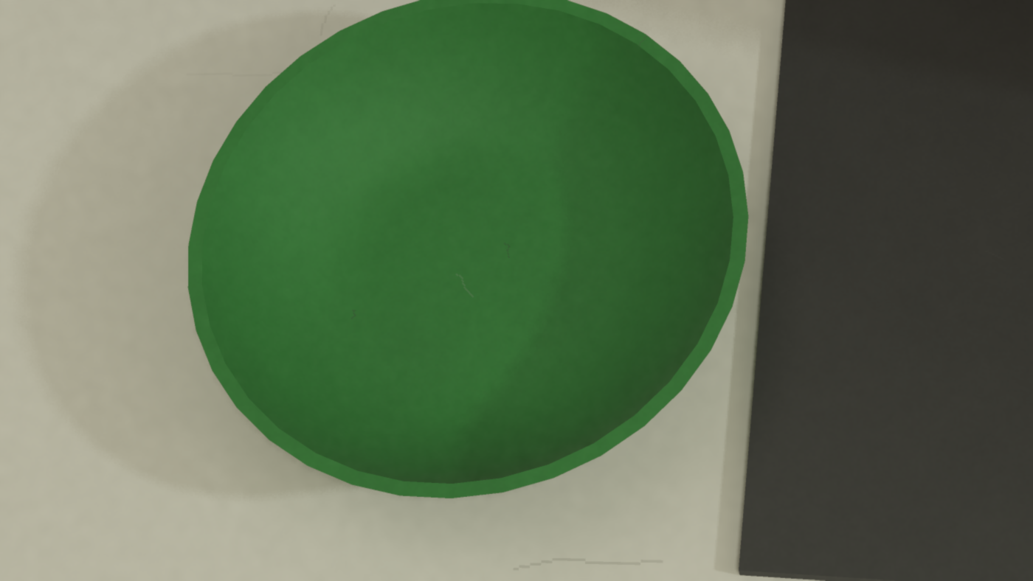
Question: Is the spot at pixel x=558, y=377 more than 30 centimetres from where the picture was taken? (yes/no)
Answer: Yes

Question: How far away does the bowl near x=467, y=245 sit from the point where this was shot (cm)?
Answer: 47.0 centimetres

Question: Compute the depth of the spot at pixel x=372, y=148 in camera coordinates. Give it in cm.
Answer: 48.0 centimetres

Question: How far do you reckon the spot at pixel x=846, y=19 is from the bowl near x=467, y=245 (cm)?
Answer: 9.6 centimetres

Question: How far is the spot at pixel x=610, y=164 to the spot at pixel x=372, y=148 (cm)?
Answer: 5.2 centimetres

